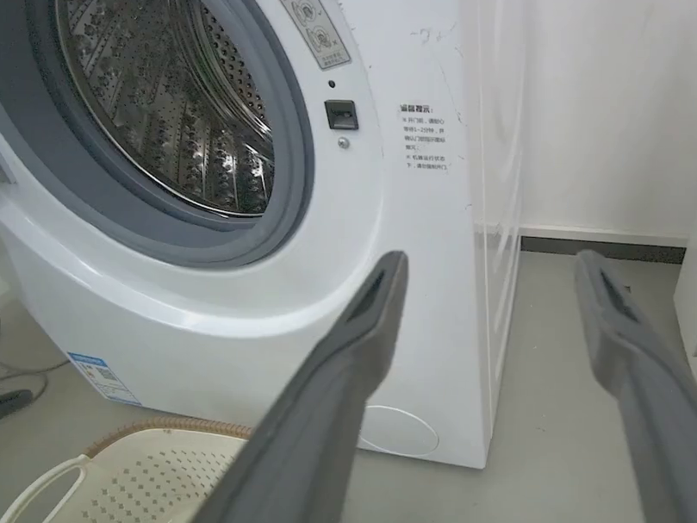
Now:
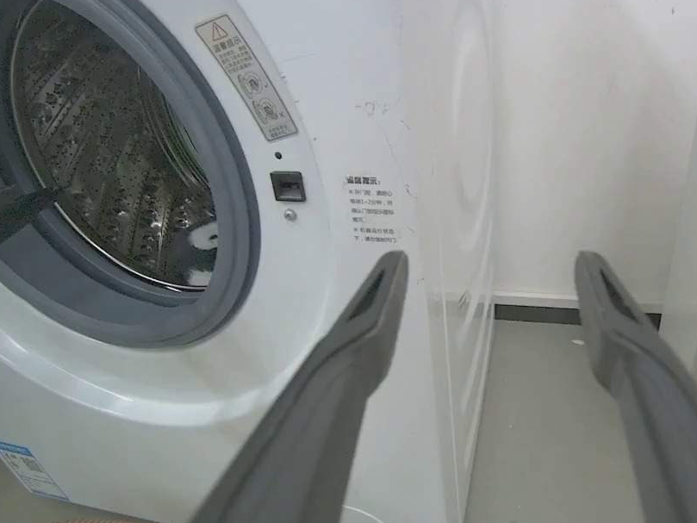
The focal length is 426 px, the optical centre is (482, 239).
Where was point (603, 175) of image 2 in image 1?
[636, 106]
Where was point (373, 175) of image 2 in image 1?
[426, 103]
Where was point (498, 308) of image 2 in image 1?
[524, 239]
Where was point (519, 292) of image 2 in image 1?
[544, 225]
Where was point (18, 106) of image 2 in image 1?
[63, 36]
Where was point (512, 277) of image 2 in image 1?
[537, 210]
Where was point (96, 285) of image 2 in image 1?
[154, 212]
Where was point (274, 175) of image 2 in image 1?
[328, 103]
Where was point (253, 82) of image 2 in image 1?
[307, 9]
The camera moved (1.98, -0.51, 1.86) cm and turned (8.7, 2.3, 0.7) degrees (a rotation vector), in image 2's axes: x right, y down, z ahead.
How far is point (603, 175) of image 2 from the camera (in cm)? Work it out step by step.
In image 1: (636, 106)
Lens distortion: small
Corrected for the turn = (636, 106) rotated by (-8.7, -2.3, -0.7) degrees = (611, 174)
Parallax in x = 611 − 603 = 8 px, too small to triangulate
Estimated depth ≈ 76.6 cm
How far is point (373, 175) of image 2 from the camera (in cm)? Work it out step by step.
In image 1: (426, 103)
Lens distortion: small
Corrected for the turn = (426, 103) rotated by (-8.7, -2.3, -0.7) degrees = (410, 172)
Parallax in x = 410 − 373 = 37 px
Pixels from centre = 410 − 482 = -72 px
Depth = (focal length × move right − pixels from centre × move ahead) ÷ parallax = (426 × 1.98 − (-72) × 1.86) ÷ 37 = (843.48 − (-133.92)) ÷ 37 = 977.4 ÷ 37 = 26.4 cm
